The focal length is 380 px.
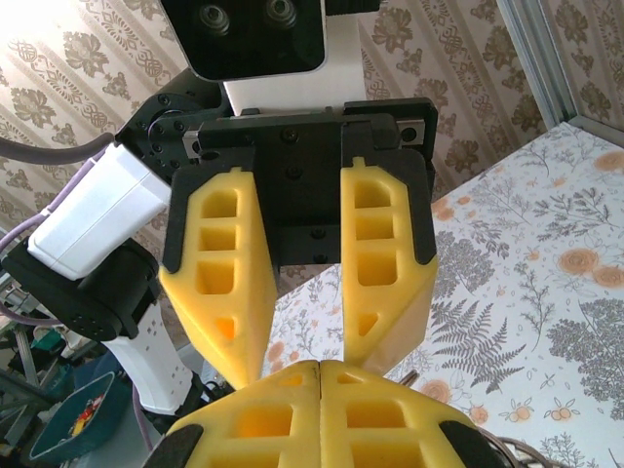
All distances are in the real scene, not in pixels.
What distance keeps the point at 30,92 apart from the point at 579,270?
871mm

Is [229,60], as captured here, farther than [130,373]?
No

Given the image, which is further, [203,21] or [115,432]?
[115,432]

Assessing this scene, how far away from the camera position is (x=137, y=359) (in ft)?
1.472

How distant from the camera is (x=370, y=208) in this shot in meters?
0.112

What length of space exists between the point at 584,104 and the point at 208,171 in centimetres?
74.0

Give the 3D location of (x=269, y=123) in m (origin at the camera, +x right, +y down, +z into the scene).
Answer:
(-0.016, -0.039, 0.134)

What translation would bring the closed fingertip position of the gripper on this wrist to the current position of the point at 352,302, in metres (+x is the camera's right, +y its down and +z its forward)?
(0.008, -0.018, 0.004)

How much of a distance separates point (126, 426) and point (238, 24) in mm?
961

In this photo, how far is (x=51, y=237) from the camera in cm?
32.4

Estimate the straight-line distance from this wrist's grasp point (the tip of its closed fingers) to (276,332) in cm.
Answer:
67.2

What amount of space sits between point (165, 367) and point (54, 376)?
3493mm

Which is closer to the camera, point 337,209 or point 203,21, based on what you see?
point 203,21

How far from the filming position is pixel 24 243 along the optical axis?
1.117ft

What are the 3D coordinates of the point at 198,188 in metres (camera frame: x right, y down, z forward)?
(-0.037, -0.014, 0.120)

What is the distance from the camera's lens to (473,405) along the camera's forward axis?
0.418 meters

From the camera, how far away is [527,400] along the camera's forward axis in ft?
1.271

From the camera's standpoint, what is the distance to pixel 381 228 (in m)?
0.111

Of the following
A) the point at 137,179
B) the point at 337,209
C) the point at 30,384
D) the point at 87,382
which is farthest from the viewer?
the point at 30,384

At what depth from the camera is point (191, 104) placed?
0.224 metres

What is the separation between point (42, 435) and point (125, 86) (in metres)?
0.857

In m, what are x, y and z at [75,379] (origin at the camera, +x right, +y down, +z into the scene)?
(-0.662, 0.404, 1.042)

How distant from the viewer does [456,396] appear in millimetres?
436

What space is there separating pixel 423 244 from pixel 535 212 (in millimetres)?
538

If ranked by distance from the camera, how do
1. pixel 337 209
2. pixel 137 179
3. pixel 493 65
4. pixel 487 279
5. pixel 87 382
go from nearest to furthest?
1. pixel 337 209
2. pixel 137 179
3. pixel 487 279
4. pixel 493 65
5. pixel 87 382

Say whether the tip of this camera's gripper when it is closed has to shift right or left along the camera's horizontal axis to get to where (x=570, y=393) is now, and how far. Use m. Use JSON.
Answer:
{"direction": "right", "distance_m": 0.250}

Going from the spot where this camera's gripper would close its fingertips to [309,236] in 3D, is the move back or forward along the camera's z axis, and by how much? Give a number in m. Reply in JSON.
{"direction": "forward", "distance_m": 0.067}
